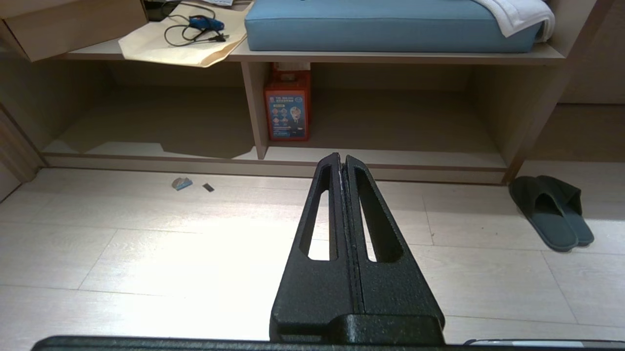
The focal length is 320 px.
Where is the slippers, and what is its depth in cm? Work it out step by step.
Position in the image: (551, 211)
Edge pixels: (531, 176), (584, 245)
Apparent size = sqrt((584 - 531)^2 + (245 - 176)^2) = 87 px
Actual size ≈ 24.0 cm
Distance = focal length * actual size / apparent size = 320 * 24.0 / 87 = 88.3 cm
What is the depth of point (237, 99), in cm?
132.0
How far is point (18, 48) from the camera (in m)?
0.797
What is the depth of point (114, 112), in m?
1.274
